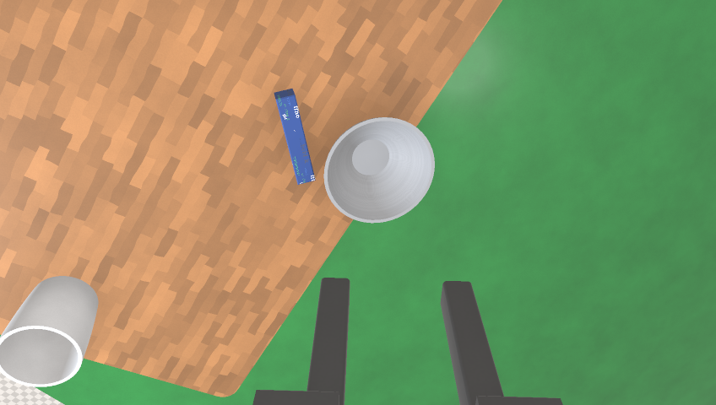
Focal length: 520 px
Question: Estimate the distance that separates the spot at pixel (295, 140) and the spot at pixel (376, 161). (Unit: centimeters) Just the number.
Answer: 7.7

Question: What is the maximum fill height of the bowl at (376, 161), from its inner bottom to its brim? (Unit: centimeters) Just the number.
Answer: 3.2

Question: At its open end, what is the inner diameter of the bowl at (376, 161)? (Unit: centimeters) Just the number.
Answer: 8.3

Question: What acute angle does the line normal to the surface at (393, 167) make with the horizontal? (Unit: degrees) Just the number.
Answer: 49

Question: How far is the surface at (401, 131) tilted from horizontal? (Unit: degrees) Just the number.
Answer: 53

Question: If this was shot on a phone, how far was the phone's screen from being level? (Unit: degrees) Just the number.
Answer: 29

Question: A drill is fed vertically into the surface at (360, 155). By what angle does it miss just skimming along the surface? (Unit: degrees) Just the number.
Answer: 90

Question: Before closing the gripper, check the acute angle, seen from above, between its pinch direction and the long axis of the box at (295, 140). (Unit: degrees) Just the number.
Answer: 79

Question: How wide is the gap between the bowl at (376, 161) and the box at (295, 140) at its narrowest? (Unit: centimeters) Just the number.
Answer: 1.1

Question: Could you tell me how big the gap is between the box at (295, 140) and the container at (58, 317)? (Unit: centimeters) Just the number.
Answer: 19.3

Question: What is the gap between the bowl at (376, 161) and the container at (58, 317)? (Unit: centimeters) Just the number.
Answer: 21.0

